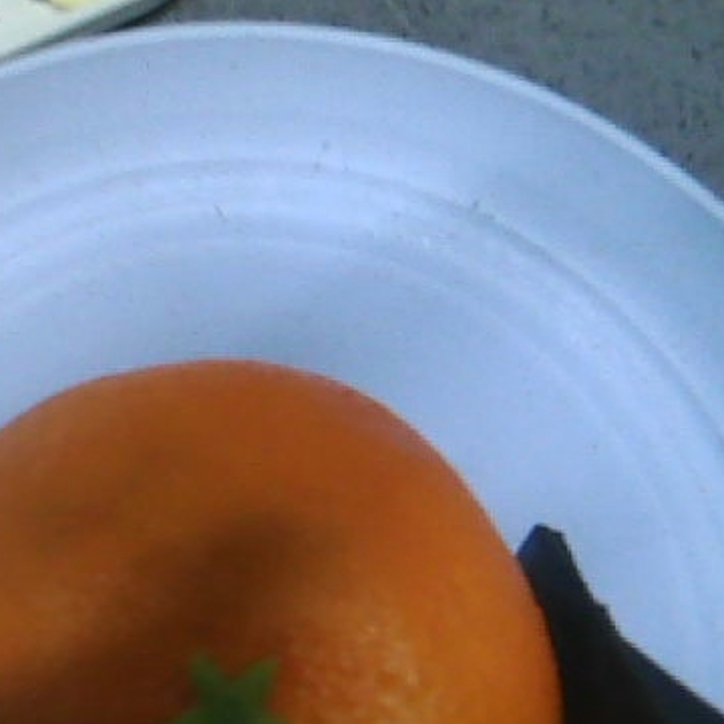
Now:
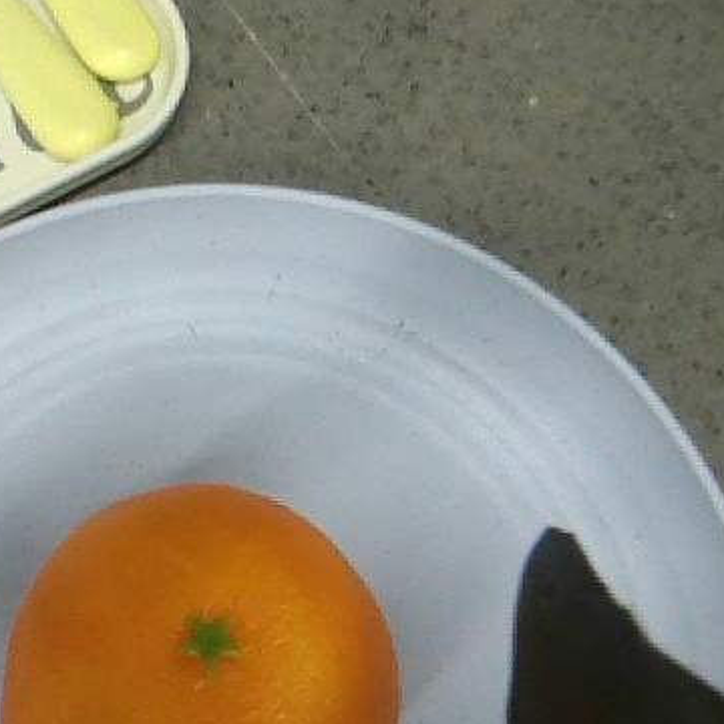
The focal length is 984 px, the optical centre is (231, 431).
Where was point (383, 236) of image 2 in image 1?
[458, 88]
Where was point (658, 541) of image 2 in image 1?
out of view
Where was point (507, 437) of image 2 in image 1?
[604, 343]
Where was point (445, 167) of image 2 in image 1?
[521, 32]
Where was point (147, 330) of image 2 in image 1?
[164, 208]
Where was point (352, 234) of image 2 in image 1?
[420, 86]
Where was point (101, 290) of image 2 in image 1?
[108, 154]
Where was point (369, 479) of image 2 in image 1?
[432, 394]
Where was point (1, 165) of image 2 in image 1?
out of view
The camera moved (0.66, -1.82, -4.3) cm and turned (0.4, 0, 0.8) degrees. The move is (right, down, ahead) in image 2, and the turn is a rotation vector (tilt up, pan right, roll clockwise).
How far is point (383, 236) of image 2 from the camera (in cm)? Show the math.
Match in image 1: (458, 88)
Lens distortion: small
Without the rotation = (458, 88) rotated by (-0.4, 0, -0.8) degrees = (453, 93)
Disparity in y = 93 − 236 = -143 px
Pixels from centre = 93 − 431 = -338 px
Depth = (focal length × move down − pixels from centre × move ahead) ÷ disparity = (984 × (-1.82) − (-338) × (-4.3)) ÷ (-143) = (-1790.88 − 1453.4) ÷ (-143) = -3244.28 ÷ (-143) = 22.7 cm
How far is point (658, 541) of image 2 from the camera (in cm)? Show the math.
Match in image 1: out of view, so can't triangulate
Depth ≈ 22.3 cm
